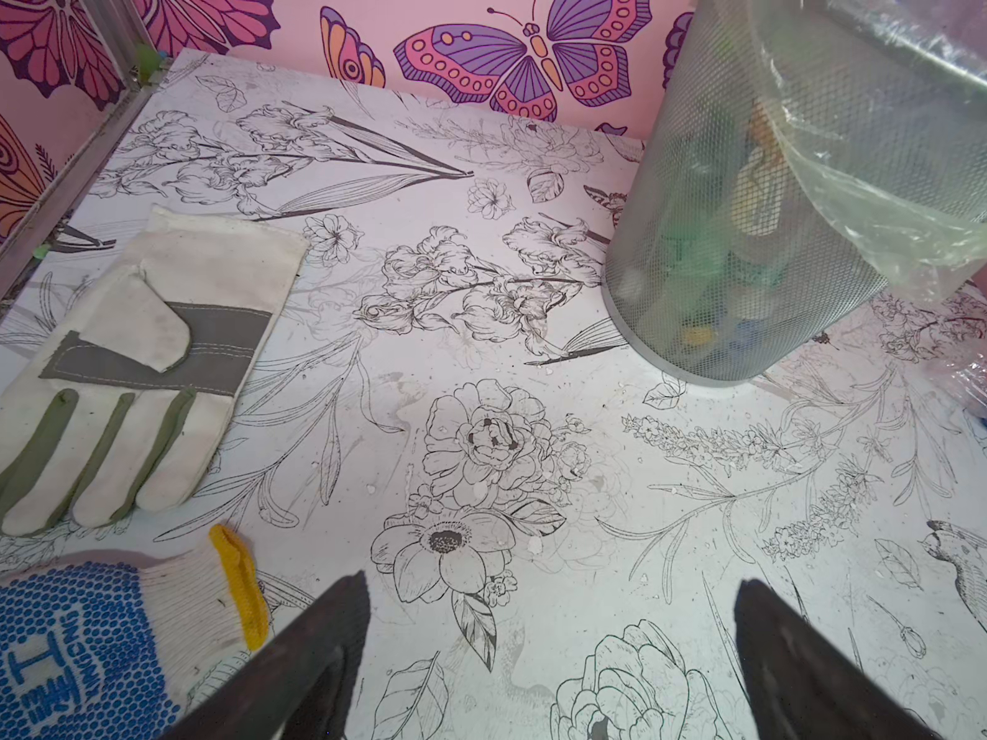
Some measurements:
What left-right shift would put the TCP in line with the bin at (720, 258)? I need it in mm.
123 mm to the right
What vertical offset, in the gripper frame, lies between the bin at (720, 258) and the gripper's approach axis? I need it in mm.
15 mm up
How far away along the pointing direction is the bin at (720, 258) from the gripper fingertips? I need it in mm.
245 mm
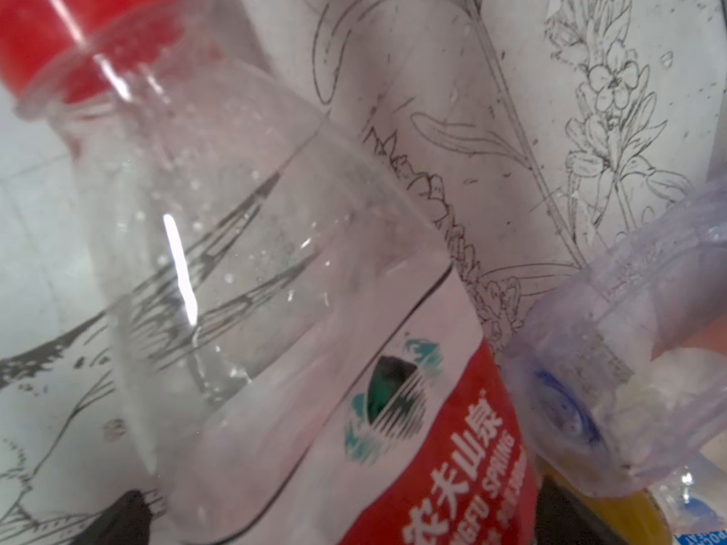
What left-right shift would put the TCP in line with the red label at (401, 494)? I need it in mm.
11 mm to the right
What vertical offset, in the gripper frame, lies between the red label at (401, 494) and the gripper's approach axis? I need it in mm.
17 mm up
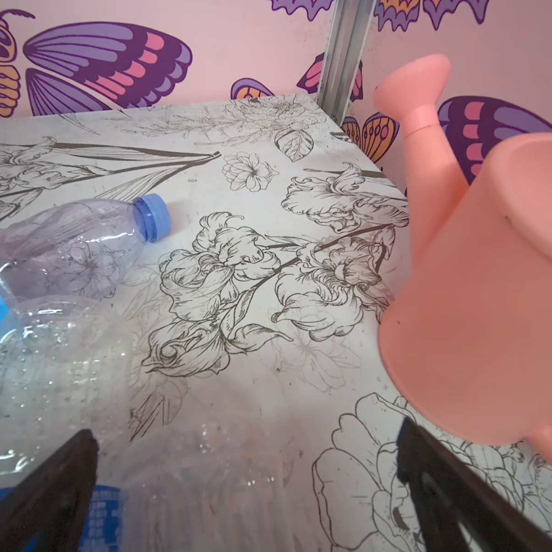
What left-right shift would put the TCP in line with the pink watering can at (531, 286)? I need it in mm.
97 mm to the right
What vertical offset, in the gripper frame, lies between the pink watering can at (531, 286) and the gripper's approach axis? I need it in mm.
35 mm up
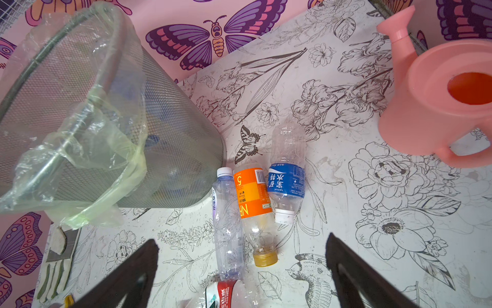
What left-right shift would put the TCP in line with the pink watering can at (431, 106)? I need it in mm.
210 mm to the right
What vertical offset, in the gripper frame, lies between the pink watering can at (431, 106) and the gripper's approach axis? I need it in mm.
43 mm up
